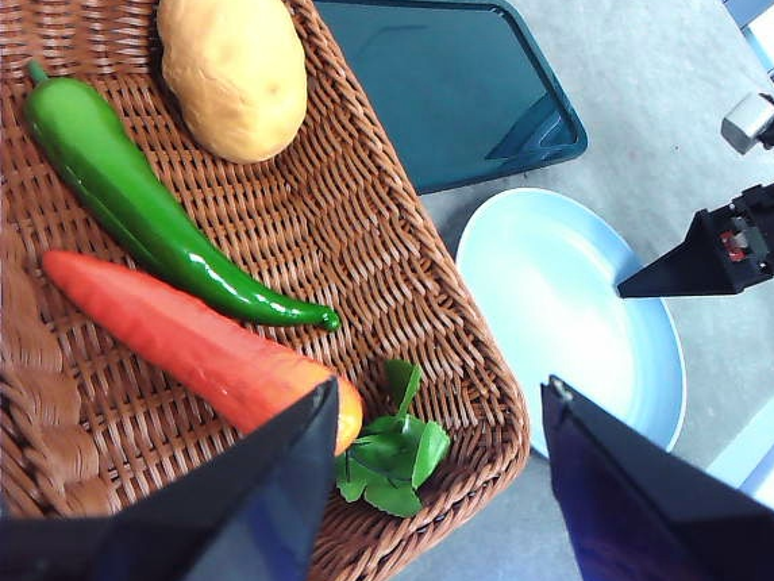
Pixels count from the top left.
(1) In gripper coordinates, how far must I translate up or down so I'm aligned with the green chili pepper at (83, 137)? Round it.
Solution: Up: 3 cm.
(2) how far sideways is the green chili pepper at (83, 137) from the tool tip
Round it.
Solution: Left: 15 cm.
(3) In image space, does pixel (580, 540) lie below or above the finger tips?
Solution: Below.
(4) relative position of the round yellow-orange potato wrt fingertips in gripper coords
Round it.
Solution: Left: 10 cm, up: 7 cm and forward: 19 cm.
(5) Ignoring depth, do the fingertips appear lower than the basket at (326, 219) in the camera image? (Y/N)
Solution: Y.
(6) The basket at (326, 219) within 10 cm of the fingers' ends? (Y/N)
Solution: N.
